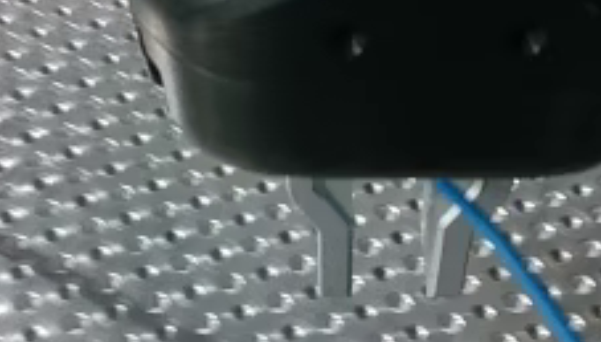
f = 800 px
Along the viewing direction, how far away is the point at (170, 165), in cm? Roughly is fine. 34
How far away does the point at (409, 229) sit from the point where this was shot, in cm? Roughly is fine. 32
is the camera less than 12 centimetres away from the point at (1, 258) No
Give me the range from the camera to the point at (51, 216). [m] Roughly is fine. 0.32
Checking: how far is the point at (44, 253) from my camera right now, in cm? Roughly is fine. 30
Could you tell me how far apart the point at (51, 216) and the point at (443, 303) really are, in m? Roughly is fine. 0.15
